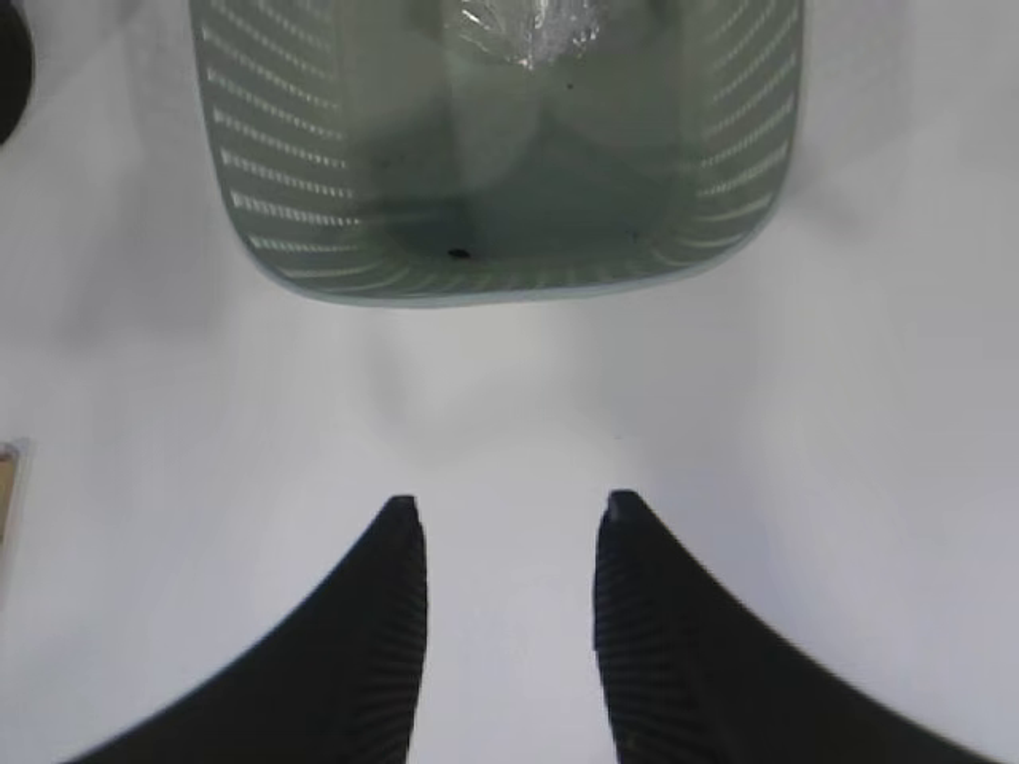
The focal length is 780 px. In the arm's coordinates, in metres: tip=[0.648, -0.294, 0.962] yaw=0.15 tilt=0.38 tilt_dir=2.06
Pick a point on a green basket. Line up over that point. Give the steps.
Green basket: pixel (398, 166)
Going straight down, the gripper lands at: (555, 390)
Offset right in the image ≈ -0.058 m
Offset up in the image ≈ 0.083 m
Image right, in the arm's axes = (cos(yaw), sin(yaw)) = (cos(0.15), sin(0.15)) = (0.989, 0.149)
Image up, in the arm's axes = (-sin(yaw), cos(yaw)) = (-0.149, 0.989)
Move = offset right · image right + offset up · image up = -0.058 · (0.989, 0.149) + 0.083 · (-0.149, 0.989) = (-0.070, 0.073) m
Target = tip + move = (0.648, -0.294) + (-0.070, 0.073) = (0.578, -0.221) m
Distance to move = √((-0.070)² + 0.073²) = 0.101 m
Lined up before the move (within 0.02 m)? 0.101 ≥ 0.02, so no
